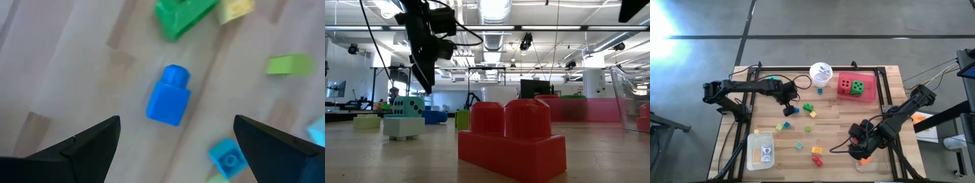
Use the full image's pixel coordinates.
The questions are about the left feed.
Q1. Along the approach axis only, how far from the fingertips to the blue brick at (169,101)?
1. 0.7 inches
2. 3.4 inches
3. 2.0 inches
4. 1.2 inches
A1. 3

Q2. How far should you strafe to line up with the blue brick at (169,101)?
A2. Left by 0.2 inches.

